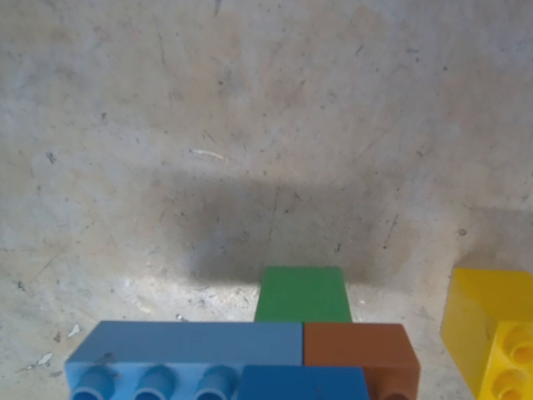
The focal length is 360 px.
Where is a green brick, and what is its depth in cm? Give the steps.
Pixel: (304, 293)
Opposite edges: (259, 294), (347, 294)
Apparent size = 347 − 259 = 88 px
Actual size ≈ 3.2 cm
Distance = focal length × actual size ÷ apparent size = 360 × 3.2 ÷ 88 = 13.1 cm
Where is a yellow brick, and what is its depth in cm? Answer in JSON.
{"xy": [519, 338], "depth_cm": 11.4}
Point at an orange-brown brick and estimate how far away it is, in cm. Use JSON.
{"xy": [360, 349], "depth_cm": 10.7}
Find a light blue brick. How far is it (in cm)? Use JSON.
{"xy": [153, 389], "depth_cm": 9.3}
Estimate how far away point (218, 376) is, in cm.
9.8
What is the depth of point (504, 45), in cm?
12.2
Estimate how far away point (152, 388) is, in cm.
9.4
